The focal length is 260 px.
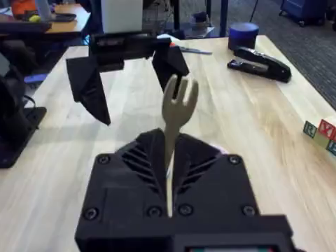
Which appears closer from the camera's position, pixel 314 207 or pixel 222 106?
pixel 314 207

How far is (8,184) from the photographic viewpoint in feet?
1.54

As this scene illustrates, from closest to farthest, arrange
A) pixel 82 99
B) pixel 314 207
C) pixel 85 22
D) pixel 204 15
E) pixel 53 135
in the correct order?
pixel 82 99, pixel 314 207, pixel 53 135, pixel 85 22, pixel 204 15

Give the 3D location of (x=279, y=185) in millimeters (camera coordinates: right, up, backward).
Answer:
(188, -102, -436)

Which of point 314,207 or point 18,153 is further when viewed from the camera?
point 18,153

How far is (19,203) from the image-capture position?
17.11 inches

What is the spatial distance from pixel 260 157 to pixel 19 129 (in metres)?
0.50

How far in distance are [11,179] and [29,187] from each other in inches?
1.91

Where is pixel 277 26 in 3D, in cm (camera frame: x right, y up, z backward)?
(158.4, 144.7, -368.5)

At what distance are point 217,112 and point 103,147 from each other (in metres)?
0.27

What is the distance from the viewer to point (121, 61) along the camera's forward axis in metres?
0.41

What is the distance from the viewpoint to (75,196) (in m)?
0.44

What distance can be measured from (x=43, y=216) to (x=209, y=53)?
2.311 feet

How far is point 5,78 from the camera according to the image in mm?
487

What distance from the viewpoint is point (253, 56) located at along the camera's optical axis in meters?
0.73

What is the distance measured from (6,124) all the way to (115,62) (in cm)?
28.7

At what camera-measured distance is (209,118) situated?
59.3cm

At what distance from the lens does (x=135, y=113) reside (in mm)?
624

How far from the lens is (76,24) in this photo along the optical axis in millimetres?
1469

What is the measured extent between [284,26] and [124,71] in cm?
361.0

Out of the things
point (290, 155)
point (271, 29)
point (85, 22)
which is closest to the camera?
point (290, 155)

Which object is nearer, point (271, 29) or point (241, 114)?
point (241, 114)

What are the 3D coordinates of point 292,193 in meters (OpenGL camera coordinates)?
(0.203, -0.112, -0.421)
